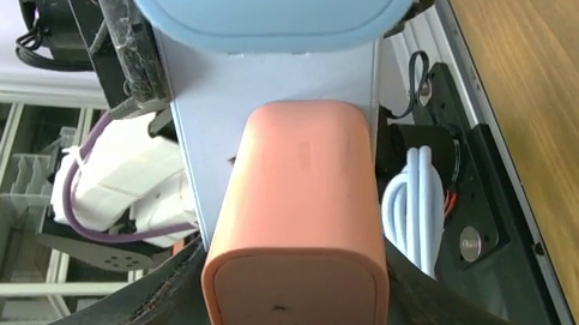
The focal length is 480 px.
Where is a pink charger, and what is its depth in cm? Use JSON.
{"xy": [296, 276], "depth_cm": 8.9}
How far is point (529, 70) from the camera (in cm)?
35.1
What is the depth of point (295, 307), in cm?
9.3
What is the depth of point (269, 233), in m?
0.088
